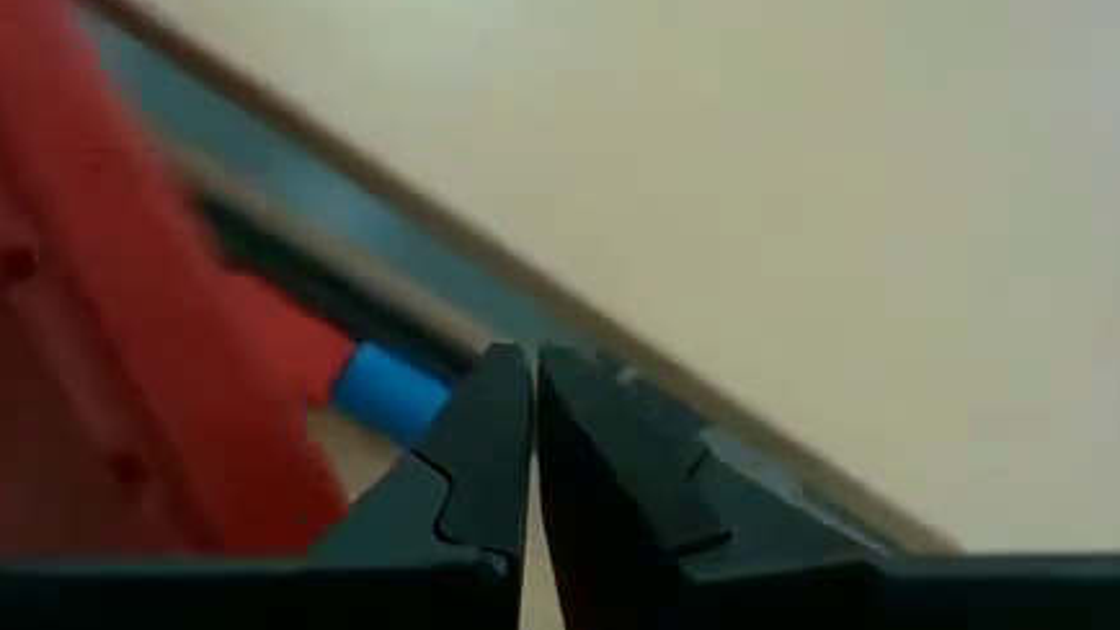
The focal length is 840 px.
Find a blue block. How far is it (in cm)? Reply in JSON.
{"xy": [390, 383], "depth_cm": 34.7}
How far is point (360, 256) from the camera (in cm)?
37.6
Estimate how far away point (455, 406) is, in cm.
8.5
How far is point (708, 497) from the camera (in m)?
0.066
